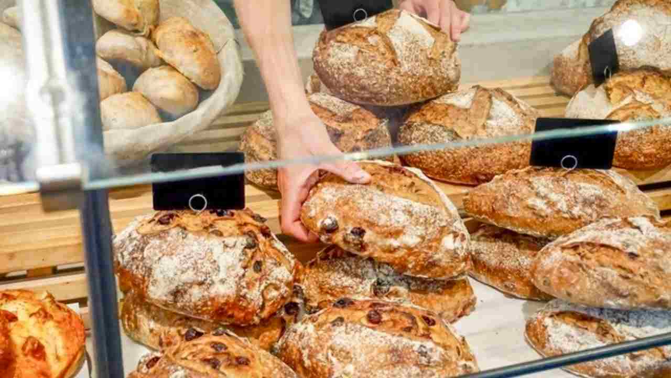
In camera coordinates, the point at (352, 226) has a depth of 152.8 centimeters.
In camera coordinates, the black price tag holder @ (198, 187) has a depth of 143.0 centimeters.
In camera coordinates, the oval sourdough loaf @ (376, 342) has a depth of 138.7 centimeters.
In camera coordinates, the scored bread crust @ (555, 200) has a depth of 164.4 centimeters.
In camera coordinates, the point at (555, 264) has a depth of 152.8 centimeters.
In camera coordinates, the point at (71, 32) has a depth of 109.7 centimeters.
